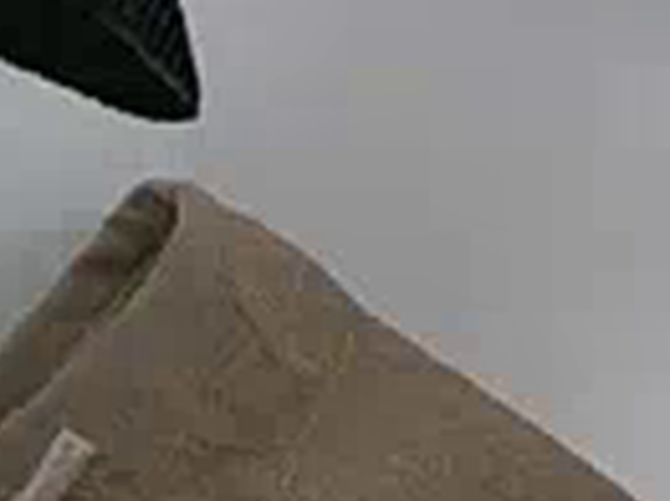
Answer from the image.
**Give the depth of the point at (641,222) relative to the camera. Answer in centimetres. A rough figure will do. Say it as you would aloud.**
forty-four centimetres

**Give the depth of the point at (186,437) relative to the camera. Answer in centimetres. A rough figure will do. Say it as you would aloud.**
twenty-nine centimetres

**Give the depth of the point at (360,23) relative to the camera. Answer in centimetres. A rough figure will do. Say it as you would aloud.**
forty-one centimetres

**Give the depth of the point at (283,171) relative to the camera. Answer in centimetres. A rough figure will do. Say it as you would aloud.**
thirty-six centimetres

**Give the depth of the point at (109,135) relative to the camera. Answer in centimetres. A rough figure will do. Say it as you would aloud.**
thirty-four centimetres

**Give the depth of the point at (181,217) relative to the camera. Answer in centimetres. A rough figure will do. Say it as you would aloud.**
thirty centimetres

**From the camera, how far is the point at (150,488)? Answer in centimetres. A rough figure will do. Say it as you would aloud.**
twenty-eight centimetres

